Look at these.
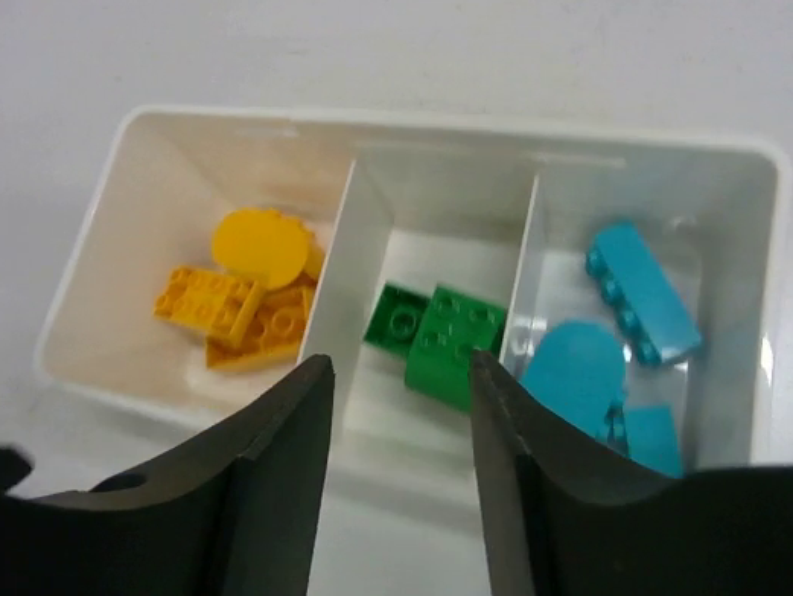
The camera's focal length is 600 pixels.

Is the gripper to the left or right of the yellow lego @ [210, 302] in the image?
right
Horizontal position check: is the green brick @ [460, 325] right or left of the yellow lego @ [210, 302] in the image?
right
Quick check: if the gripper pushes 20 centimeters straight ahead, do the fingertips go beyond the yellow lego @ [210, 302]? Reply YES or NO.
YES
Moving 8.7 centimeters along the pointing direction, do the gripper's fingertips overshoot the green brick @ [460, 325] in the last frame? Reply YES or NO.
YES
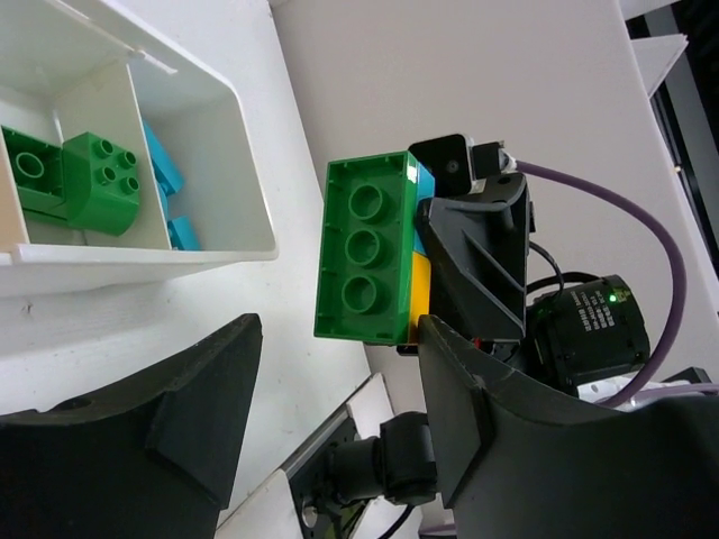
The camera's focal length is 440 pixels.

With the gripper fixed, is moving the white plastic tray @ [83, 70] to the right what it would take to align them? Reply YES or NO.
YES
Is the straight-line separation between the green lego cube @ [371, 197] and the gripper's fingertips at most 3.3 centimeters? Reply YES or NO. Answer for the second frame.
NO
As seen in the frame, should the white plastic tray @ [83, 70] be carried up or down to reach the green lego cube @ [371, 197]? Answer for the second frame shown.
down
